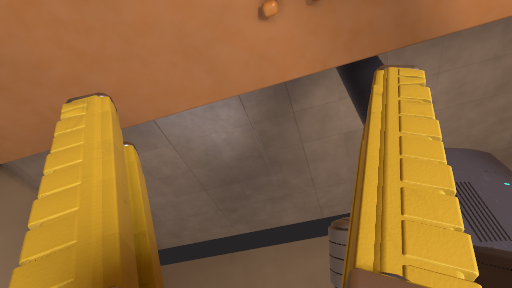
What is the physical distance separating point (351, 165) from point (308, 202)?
57.8cm

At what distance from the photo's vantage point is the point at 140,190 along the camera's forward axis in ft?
0.408

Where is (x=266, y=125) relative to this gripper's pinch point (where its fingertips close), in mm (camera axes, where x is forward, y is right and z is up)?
(1798, 78, 113)

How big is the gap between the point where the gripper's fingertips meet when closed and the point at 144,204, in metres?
0.064

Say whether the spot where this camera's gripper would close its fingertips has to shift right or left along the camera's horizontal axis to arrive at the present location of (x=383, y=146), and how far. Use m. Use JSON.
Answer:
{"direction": "right", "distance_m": 0.045}

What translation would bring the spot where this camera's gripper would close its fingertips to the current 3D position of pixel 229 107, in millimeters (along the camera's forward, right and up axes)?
(1680, -166, 222)

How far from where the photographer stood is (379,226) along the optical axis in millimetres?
67

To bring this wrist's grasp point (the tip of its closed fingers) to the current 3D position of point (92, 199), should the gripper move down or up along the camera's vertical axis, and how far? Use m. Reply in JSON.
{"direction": "down", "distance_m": 0.030}

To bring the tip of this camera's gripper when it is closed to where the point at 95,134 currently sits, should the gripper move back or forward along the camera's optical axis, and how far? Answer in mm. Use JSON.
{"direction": "back", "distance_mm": 40}

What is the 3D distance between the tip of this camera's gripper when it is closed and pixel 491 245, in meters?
0.515

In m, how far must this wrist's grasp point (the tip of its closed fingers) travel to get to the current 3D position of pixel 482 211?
0.546

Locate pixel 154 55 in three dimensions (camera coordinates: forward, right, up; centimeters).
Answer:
(72.0, -25.9, 22.6)

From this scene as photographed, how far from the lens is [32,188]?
90.69 inches

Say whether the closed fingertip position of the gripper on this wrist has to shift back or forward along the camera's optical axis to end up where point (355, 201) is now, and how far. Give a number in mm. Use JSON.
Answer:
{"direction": "back", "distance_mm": 36}

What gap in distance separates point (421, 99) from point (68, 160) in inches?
4.97

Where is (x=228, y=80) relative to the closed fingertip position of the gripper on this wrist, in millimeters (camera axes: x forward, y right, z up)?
(632, -70, 161)

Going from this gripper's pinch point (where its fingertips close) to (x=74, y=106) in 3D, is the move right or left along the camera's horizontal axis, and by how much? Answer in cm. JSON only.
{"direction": "left", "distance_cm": 7.3}

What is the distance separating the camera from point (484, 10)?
0.672 meters

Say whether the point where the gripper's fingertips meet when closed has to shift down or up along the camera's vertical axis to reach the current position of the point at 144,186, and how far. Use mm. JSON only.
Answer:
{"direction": "down", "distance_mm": 35}

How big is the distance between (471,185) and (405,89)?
55.8 centimetres
